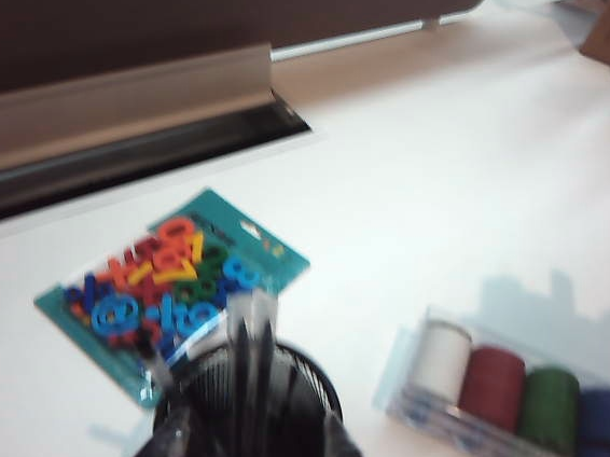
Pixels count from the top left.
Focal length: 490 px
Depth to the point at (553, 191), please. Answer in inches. Maybe 21.4 inches.
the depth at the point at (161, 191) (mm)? Estimated at 459 millimeters.
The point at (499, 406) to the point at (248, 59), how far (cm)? approx 42.9 centimeters
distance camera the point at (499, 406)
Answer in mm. Approximately 319 millimeters.
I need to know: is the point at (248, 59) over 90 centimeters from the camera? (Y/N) N.
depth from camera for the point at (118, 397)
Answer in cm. Somewhere near 32.8 centimeters.
